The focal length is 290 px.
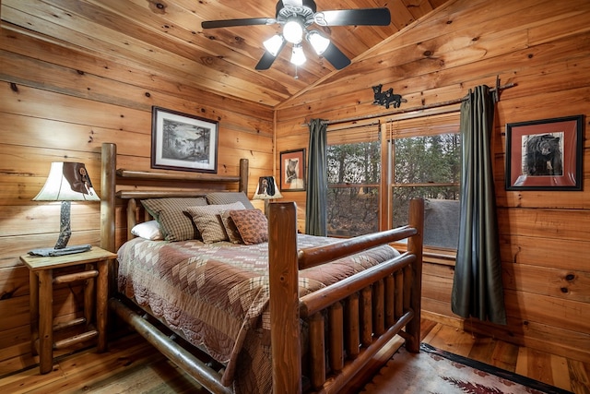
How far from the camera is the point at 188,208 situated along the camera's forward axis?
249 cm

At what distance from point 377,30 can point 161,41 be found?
79.1 inches

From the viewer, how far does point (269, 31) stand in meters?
2.64

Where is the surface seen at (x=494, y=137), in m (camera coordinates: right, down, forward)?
(1.66, -0.50, 2.41)

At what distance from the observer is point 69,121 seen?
2311mm

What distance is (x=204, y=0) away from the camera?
6.99 feet

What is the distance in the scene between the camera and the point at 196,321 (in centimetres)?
150

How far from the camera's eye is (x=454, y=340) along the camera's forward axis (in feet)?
7.72

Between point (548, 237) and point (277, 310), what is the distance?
228 centimetres

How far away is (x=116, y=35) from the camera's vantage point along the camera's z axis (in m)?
2.32

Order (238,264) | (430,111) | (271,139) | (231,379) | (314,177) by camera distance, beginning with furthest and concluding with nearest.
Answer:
1. (271,139)
2. (314,177)
3. (430,111)
4. (238,264)
5. (231,379)

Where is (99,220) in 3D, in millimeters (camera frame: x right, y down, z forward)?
(-1702, 200, 2514)

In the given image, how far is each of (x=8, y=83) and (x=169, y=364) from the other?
7.46 ft

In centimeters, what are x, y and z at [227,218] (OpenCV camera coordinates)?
(-57, 18, 242)

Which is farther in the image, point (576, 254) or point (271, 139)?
point (271, 139)

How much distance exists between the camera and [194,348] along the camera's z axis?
2.15m

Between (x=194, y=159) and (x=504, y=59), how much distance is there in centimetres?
299

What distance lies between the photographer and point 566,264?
2.13 meters

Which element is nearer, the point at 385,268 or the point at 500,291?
the point at 385,268

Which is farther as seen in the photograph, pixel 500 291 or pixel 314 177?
pixel 314 177

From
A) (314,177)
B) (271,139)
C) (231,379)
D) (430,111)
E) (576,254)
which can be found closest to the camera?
(231,379)

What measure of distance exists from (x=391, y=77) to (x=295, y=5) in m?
1.67

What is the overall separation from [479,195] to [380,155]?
42.6 inches
